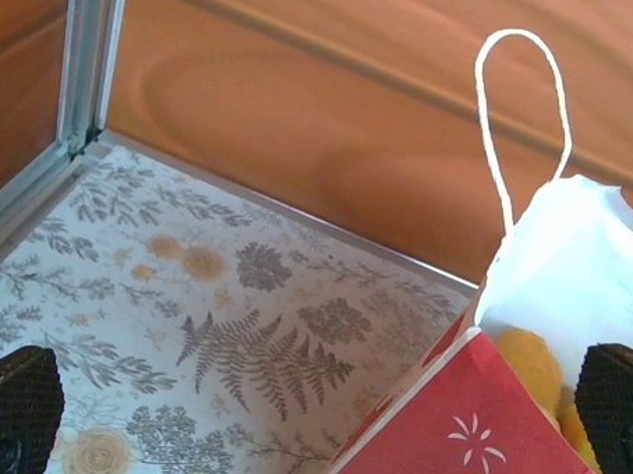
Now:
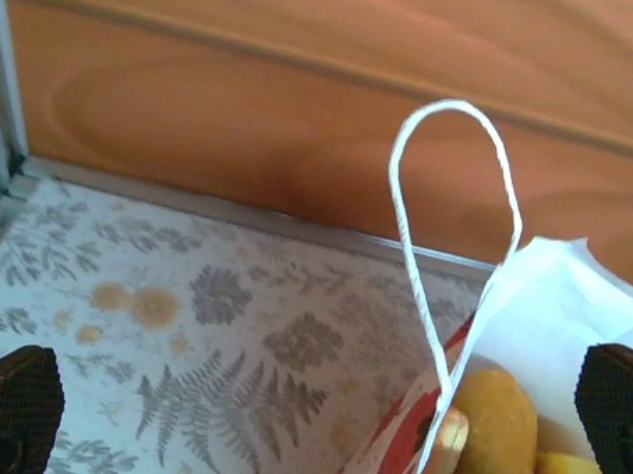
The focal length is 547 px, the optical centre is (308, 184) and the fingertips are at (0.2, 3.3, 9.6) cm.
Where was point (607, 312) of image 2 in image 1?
out of view
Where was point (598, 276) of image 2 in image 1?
[628, 228]
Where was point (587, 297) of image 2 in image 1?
[616, 251]
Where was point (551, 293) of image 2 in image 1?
[581, 246]
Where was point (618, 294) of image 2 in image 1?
out of view
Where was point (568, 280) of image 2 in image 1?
[600, 231]
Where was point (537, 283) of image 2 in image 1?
[570, 237]
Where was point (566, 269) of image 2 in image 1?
[599, 219]
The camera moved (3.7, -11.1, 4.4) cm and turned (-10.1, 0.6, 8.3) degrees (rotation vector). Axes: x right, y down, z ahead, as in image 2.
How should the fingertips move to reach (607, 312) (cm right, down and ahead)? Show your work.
Same point in image 1: out of view, so can't triangulate
Depth ≈ 30.1 cm
Right of the camera ≈ 16.6 cm
Down from the camera ≈ 7.2 cm
From the fingertips = (right, down, depth) - fingertips = (16.6, 7.2, 30.1) - (0.2, 3.3, 9.6) = (16.4, 3.9, 20.5) cm
Would the fingertips close on that exact spot? no
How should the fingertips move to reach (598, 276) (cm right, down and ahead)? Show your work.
Same point in image 1: (628, 228)
Lens distortion: small
With the camera's turn undone = (628, 228) rotated by (10.1, -0.6, -8.3) degrees = (619, 85)
Parallax in y = 85 - 276 = -191 px
Pixels from centre = 85 - 184 = -99 px
Depth = (focal length × move down - pixels from centre × move ahead) / parallax = (547 × (-11.1) - (-99) × 4.4) / (-191) = (-6071.7 - (-435.6)) / (-191) = -5636.1 / (-191) = 29.5 cm
Right of the camera ≈ 15.8 cm
Down from the camera ≈ 5.1 cm
From the fingertips = (right, down, depth) - fingertips = (15.8, 5.1, 29.5) - (0.2, 3.3, 9.6) = (15.6, 1.8, 19.9) cm
Would the fingertips close on that exact spot? no
